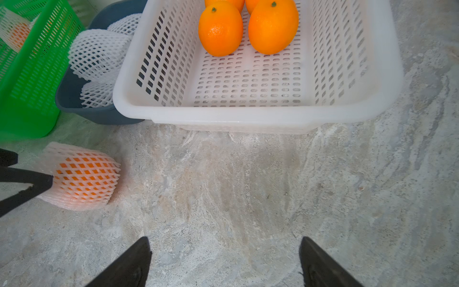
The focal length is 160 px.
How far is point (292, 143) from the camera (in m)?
0.228
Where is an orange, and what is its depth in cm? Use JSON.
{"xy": [275, 17], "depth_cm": 23.0}
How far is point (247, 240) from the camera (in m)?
0.202
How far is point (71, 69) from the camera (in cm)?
28.6
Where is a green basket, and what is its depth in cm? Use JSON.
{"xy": [32, 70], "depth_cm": 30.9}
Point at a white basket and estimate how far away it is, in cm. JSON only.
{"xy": [333, 79], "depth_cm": 18.7}
